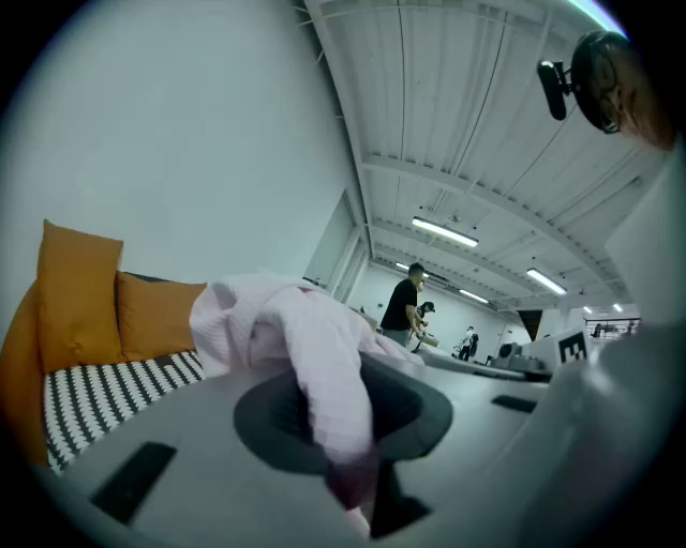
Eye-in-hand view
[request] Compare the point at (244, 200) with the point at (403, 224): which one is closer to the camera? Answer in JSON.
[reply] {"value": "point at (244, 200)"}
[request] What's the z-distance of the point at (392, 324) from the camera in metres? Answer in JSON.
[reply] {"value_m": 1.63}
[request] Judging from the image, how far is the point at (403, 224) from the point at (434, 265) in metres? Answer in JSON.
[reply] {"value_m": 1.85}
